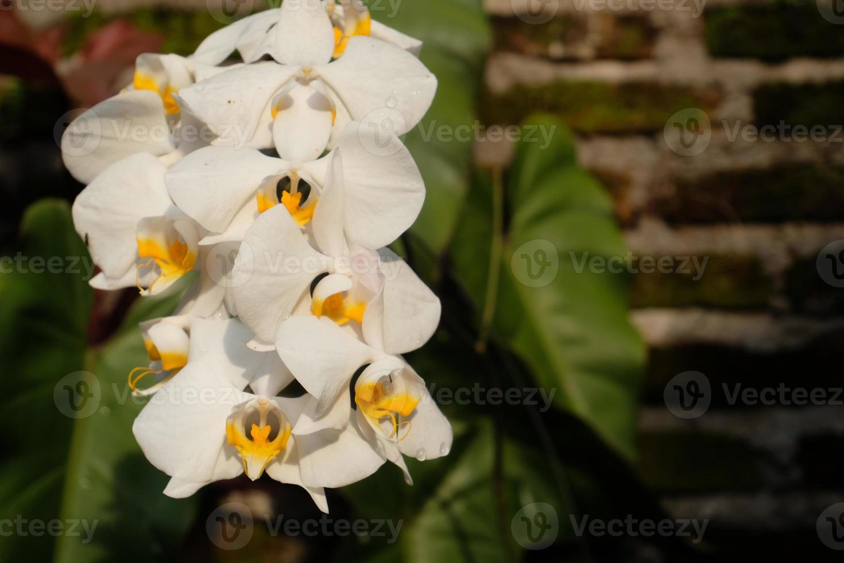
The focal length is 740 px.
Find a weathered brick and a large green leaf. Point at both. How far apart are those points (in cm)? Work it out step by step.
Weathered brick: pixel (597, 104), depth: about 58.3 cm
Large green leaf: pixel (560, 289), depth: about 56.8 cm
Difference across the image: about 14.9 cm
Depth difference = 58.3 - 56.8 = 1.5 cm
Straight-line distance = sqrt(difference across the image^2 + depth difference^2) = sqrt(14.9^2 + 1.5^2) = 15.0 cm
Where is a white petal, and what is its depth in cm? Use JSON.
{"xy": [274, 271], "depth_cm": 27.4}
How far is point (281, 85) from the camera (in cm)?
30.2
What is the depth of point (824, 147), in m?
0.590
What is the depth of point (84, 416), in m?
0.435
